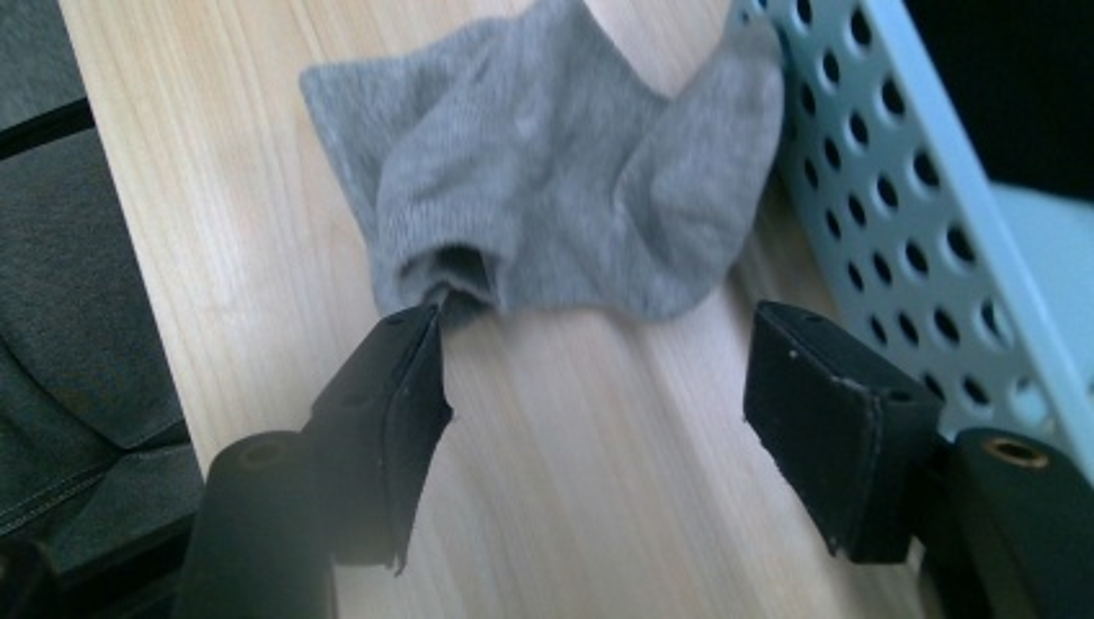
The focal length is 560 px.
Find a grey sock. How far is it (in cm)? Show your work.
Position in the image: (548, 181)
Endpoints: (329, 152), (770, 165)
Size in pixels = √((770 − 329)² + (165 − 152)²) = 441 px
Physical size ≈ 12.0 cm
Depth = focal length × physical size / size in pixels = 560 × 12.0 / 441 = 15.2 cm
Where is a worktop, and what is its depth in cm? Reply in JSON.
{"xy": [568, 475], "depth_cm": 17.2}
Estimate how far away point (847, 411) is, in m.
0.072
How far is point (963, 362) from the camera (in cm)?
11.0
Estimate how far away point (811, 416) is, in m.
0.081
